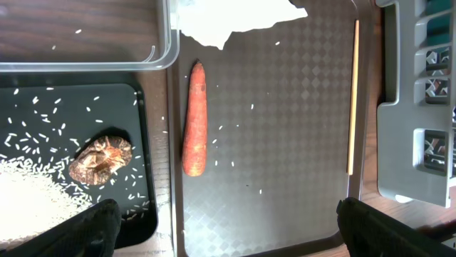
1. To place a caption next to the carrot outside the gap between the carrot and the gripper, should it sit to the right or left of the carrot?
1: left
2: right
1: left
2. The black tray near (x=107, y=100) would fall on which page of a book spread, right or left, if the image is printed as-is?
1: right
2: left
2: left
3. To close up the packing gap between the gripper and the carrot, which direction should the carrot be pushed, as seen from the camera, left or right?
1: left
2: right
2: right
